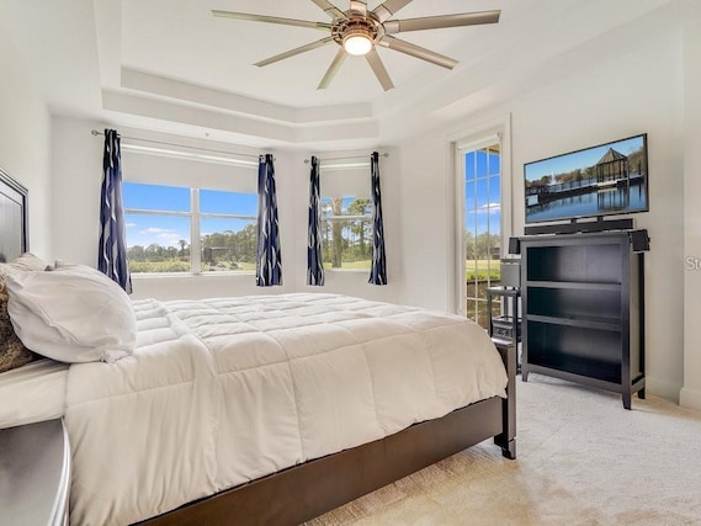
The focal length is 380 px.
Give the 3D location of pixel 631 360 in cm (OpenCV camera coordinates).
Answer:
(193, 67, 253)

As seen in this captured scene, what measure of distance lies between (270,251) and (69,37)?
9.59 feet

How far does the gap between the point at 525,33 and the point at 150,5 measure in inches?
112

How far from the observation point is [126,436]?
1.07m

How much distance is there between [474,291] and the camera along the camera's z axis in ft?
14.0

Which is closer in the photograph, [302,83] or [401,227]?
[302,83]

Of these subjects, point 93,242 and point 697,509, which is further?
point 93,242

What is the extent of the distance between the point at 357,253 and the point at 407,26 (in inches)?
131

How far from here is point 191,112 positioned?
421 cm

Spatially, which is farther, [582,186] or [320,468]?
[582,186]

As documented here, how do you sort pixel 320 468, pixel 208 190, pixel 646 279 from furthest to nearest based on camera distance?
pixel 208 190 → pixel 646 279 → pixel 320 468

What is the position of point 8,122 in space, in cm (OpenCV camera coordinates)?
(-205, -84, 235)

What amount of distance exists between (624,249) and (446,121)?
2.40 meters

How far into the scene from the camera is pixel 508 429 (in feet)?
6.17

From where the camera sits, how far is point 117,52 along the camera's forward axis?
3.04 metres

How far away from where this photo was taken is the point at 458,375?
5.73ft

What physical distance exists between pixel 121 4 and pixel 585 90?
348 cm

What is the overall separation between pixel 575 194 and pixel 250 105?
11.6ft

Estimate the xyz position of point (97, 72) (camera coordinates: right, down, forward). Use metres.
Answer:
(-2.03, -1.54, 3.13)

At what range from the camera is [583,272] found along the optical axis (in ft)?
9.88

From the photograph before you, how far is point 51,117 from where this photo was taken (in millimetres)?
3873

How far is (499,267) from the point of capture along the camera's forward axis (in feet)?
12.4

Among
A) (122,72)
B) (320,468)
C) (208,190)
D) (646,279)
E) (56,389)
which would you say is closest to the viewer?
(56,389)
